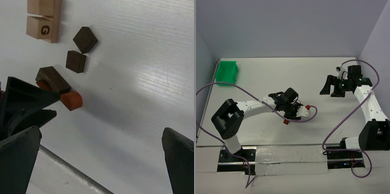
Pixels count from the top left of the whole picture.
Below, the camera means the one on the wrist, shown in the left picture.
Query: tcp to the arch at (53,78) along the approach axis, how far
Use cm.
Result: Looks like 19.8cm.
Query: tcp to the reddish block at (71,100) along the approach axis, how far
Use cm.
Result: Looks like 16.1cm.
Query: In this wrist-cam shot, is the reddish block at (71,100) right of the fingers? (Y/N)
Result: N.
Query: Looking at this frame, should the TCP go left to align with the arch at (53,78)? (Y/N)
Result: Y.
